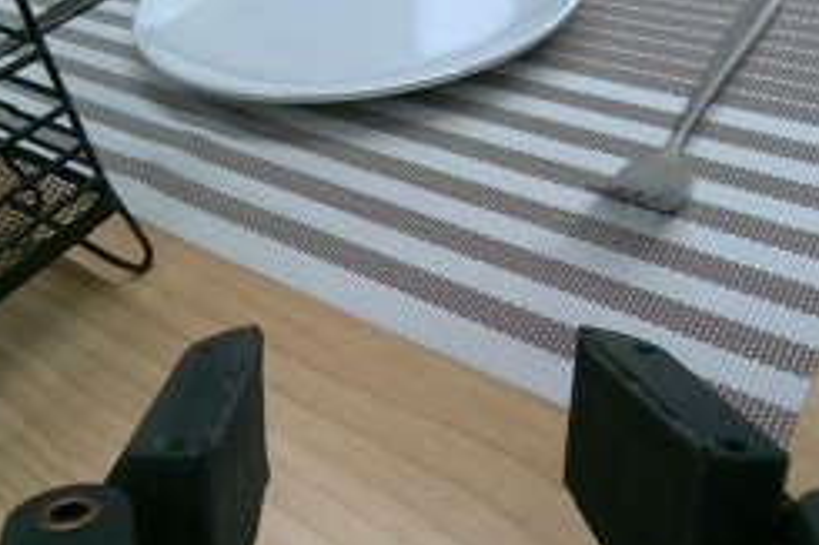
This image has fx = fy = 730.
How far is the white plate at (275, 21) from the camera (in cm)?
31.6
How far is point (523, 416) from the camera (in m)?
0.182
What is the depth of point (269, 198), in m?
0.251
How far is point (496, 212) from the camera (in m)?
0.233
